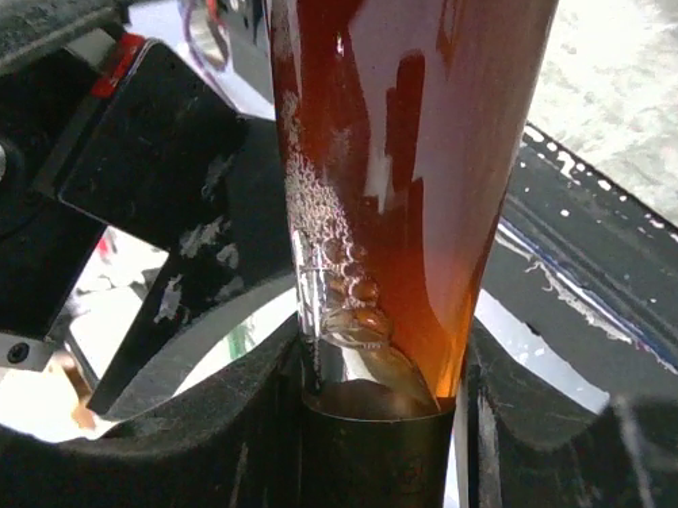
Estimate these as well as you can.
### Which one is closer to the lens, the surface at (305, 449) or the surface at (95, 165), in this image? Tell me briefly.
That would be the surface at (305, 449).

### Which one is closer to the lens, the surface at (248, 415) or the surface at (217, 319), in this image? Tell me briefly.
That would be the surface at (248, 415).

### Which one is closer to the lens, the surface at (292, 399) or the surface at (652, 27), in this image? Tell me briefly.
That would be the surface at (292, 399).

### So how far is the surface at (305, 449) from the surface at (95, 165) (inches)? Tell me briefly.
approx 3.7 inches

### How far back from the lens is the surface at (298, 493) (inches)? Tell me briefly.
It's about 4.3 inches away.

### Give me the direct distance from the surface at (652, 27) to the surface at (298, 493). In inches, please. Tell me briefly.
My estimate is 8.0 inches.

